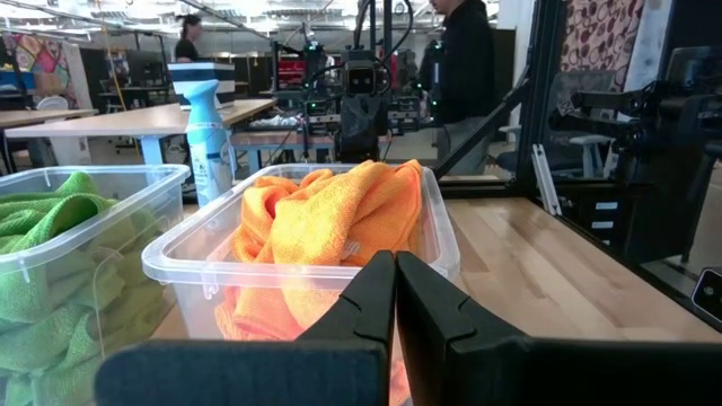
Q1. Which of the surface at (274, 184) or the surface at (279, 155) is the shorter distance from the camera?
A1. surface at (274, 184)

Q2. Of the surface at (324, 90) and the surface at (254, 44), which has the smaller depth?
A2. surface at (324, 90)

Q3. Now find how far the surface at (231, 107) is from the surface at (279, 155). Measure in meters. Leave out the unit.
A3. 0.79

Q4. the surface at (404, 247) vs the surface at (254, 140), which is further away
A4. surface at (254, 140)

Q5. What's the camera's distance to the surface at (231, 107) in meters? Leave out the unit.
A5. 2.41

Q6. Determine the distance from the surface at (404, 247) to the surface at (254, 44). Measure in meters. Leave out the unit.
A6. 4.34

